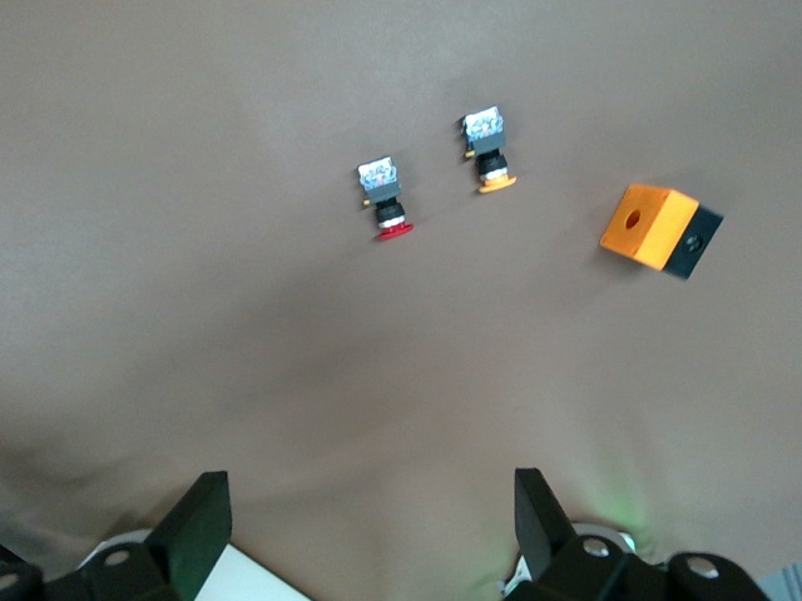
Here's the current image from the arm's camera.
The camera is 0.509 meters above the tabletop.
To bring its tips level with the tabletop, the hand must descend 0.371 meters.
